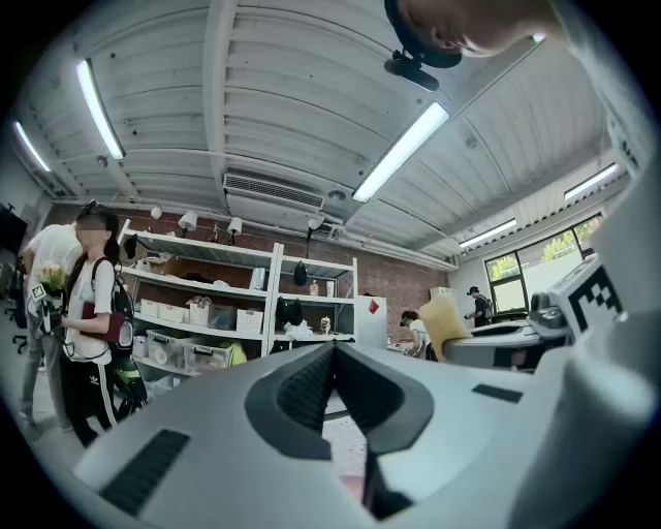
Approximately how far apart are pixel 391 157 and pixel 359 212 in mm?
1053

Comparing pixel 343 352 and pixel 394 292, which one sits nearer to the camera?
pixel 343 352

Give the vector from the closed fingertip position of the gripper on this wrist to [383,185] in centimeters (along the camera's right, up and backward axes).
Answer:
(55.7, 89.3, -137.1)

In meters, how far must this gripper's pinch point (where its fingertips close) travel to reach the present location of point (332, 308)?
2.32

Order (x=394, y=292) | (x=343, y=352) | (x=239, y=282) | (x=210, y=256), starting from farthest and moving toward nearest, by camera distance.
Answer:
(x=394, y=292) → (x=239, y=282) → (x=210, y=256) → (x=343, y=352)

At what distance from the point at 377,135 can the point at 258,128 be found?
120.4 cm

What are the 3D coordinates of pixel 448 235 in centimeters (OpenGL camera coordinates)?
(227.6, 58.3, -253.5)

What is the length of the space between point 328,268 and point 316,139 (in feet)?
4.85

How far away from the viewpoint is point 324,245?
2.73m

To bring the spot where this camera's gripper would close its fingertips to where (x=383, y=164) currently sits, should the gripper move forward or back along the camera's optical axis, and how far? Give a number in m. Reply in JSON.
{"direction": "forward", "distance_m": 1.121}

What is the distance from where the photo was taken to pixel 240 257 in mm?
1689

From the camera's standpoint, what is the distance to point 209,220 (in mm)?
2029

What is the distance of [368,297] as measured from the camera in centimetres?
200.5

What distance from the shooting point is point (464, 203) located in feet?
6.38

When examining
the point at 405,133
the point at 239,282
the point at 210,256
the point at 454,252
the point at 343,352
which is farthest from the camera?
the point at 454,252

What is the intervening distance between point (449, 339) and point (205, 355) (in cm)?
162.4

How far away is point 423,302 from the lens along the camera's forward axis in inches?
129.44

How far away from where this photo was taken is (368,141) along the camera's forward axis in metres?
1.34

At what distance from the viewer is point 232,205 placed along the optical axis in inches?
73.15

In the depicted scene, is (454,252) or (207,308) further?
(454,252)

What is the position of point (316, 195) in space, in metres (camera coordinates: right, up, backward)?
(-0.167, 0.884, -1.872)

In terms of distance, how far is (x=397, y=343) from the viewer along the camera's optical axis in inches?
100.67

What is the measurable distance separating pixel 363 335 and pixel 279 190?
6.751 feet

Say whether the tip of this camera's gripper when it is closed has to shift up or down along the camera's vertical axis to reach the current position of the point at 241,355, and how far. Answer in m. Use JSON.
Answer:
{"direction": "down", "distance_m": 0.825}

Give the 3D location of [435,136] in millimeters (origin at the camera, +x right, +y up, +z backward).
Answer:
(1046, 1278, -1104)

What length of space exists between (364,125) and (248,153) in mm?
1306

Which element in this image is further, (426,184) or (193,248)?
(426,184)
